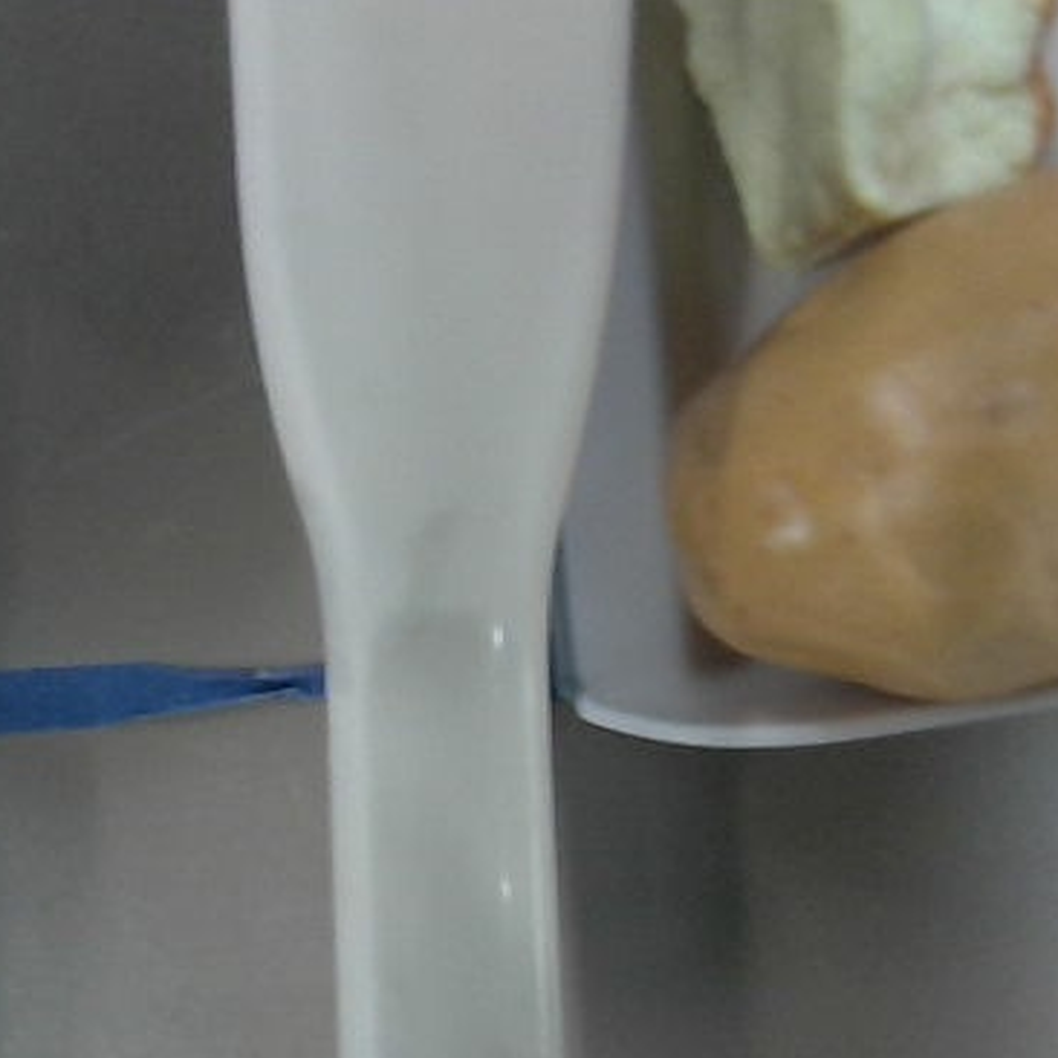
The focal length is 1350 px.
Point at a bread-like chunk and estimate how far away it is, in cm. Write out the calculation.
Pixel: (868, 111)
Endpoints: (718, 130), (1050, 130)
Span in the image = 1050 - 718 = 332 px
Physical span ≈ 4.3 cm
Depth = focal length · physical span / span in the image = 1350 · 4.3 / 332 = 17.5 cm
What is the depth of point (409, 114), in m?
0.14
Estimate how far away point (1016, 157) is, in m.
0.17
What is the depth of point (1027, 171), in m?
0.17
